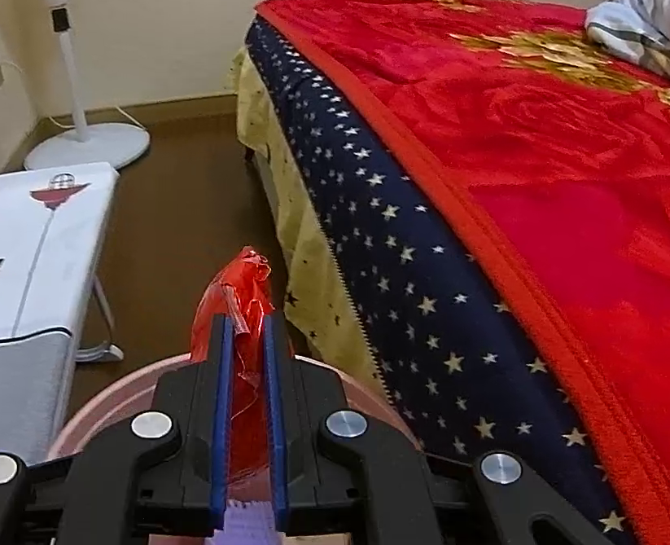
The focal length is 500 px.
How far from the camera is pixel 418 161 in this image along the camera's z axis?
34.5 centimetres

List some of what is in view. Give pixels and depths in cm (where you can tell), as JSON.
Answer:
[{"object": "red bag", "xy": [243, 326]}, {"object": "bin", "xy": [101, 407], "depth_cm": 32.1}]

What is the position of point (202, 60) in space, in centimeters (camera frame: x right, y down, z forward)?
(-42.3, -69.2, 149.3)

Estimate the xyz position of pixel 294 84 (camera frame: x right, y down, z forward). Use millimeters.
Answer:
(-45, -224, 568)

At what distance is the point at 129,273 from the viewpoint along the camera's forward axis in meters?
0.98

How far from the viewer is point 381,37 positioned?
0.62 metres

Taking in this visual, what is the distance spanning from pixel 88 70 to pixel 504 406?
162.0cm

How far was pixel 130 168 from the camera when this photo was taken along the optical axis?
4.424ft

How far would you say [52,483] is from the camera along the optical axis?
6.4cm

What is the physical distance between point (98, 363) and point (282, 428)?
2.614 feet

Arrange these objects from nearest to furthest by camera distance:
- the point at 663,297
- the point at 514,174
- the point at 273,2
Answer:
the point at 663,297
the point at 514,174
the point at 273,2

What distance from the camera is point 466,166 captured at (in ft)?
1.07

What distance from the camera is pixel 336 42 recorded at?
0.60m

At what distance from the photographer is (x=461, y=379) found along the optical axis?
0.787 feet

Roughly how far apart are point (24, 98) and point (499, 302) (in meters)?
1.61

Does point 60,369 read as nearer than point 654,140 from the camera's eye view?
Yes

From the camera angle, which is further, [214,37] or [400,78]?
[214,37]

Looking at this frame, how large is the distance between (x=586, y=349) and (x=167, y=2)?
1562 mm
